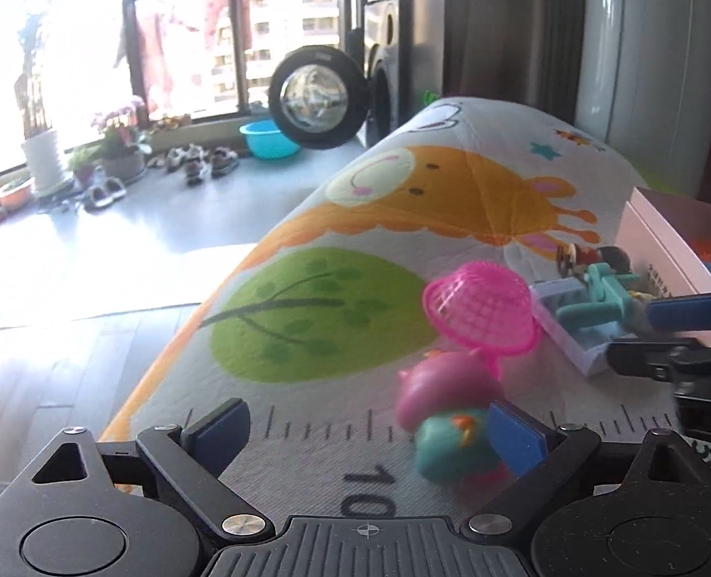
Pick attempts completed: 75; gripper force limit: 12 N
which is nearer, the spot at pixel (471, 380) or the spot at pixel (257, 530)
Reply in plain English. The spot at pixel (257, 530) is closer.
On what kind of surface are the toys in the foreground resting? The toys are resting on a pale mat printed with colourful cartoon designs.
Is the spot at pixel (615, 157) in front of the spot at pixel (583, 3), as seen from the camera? yes
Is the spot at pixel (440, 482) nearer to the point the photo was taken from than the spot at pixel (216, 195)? yes
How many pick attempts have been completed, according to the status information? According to the status information, 75 pick attempts have been completed.
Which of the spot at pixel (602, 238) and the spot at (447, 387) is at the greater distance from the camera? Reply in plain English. The spot at pixel (602, 238) is the more distant one.
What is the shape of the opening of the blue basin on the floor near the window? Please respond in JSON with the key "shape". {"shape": "round"}
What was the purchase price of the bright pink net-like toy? The photo does not show what the bright pink net-like toy cost.
